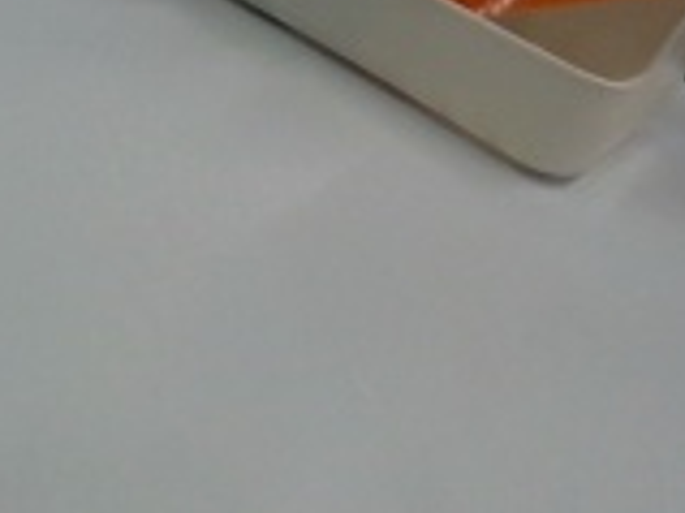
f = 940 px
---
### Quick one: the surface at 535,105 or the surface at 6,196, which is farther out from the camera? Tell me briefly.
It would be the surface at 535,105.

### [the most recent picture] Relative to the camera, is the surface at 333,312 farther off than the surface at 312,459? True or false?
true

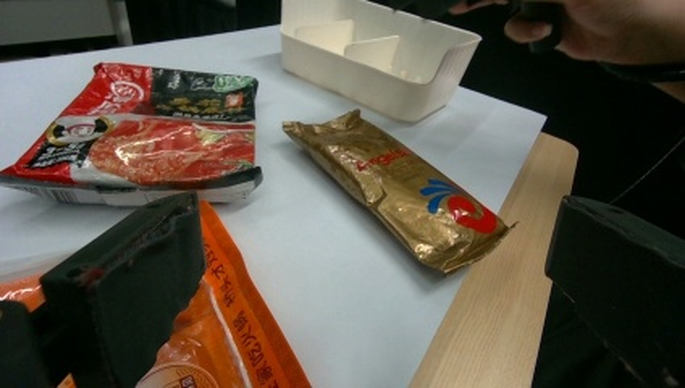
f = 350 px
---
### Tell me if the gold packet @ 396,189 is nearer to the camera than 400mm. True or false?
true

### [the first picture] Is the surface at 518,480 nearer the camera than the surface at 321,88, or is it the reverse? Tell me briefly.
It's the surface at 518,480.

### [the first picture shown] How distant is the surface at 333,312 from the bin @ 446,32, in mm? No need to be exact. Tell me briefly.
About 156mm, straight-line.

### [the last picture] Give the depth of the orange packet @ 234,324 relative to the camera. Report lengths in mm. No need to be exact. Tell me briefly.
Looks like 166mm.

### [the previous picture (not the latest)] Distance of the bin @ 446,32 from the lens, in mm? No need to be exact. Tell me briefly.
Looks like 390mm.

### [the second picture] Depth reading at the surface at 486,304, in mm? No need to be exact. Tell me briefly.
I'd say 246mm.

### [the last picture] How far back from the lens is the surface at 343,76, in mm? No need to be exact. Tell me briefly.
423mm from the camera.

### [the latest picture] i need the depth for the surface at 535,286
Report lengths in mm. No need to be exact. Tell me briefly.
About 267mm from the camera.

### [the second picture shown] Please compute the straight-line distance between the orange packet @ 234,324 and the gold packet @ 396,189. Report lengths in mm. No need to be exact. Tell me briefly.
Straight line: 145mm.

